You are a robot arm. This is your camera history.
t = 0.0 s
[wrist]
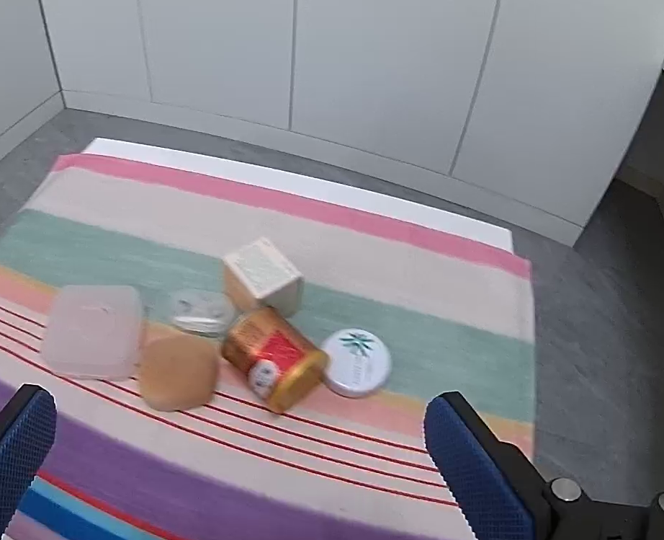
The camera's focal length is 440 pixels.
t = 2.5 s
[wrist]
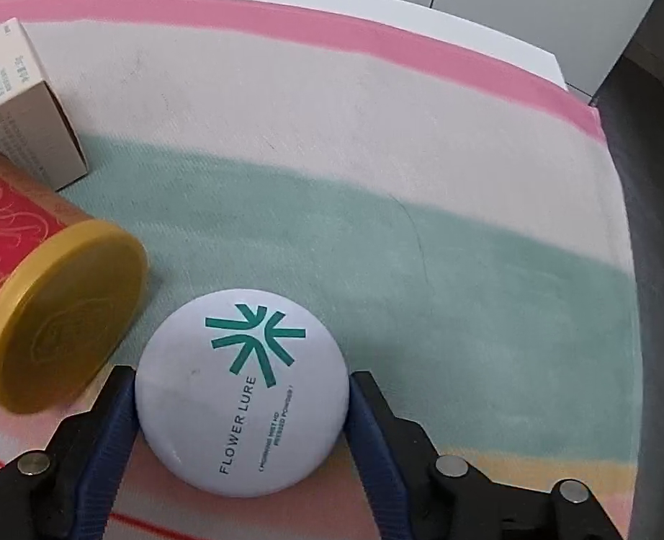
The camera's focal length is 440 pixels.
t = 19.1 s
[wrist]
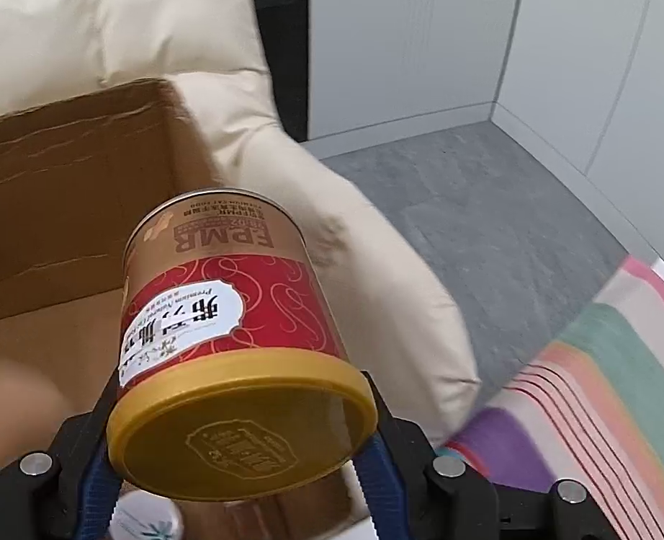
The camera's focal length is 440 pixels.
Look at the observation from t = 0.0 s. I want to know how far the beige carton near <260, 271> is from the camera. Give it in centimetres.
34.1 cm.

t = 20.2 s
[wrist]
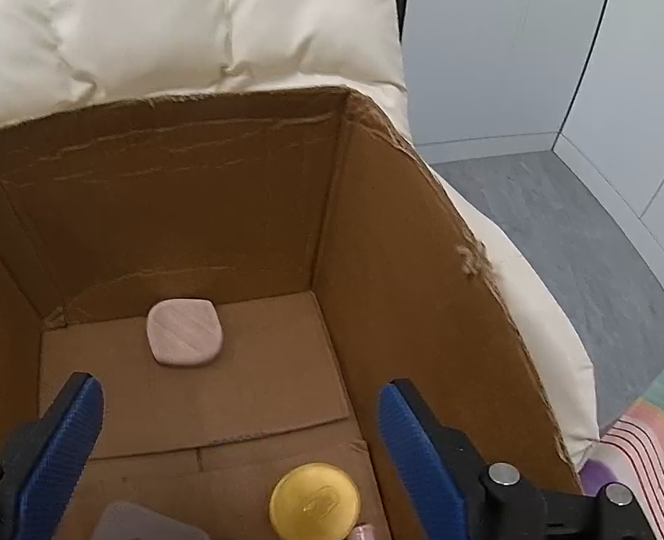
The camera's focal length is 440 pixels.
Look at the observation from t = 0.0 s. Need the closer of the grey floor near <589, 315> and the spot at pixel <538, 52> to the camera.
The spot at pixel <538, 52>.

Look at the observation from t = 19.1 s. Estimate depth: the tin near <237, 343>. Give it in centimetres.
7.4 cm.

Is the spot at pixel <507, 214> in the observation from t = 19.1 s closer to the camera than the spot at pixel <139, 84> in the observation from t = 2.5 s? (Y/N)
N.

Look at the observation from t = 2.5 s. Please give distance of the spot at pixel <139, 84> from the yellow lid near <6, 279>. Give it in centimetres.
12.9 cm.

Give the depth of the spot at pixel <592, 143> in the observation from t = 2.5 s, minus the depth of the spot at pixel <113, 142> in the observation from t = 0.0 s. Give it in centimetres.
-30.6 cm.

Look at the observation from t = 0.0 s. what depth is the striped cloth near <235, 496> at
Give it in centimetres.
27.6 cm.

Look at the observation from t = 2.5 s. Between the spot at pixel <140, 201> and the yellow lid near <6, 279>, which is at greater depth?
The spot at pixel <140, 201>.

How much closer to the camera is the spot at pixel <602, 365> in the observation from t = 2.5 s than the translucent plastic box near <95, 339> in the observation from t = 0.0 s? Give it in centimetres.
15.6 cm.

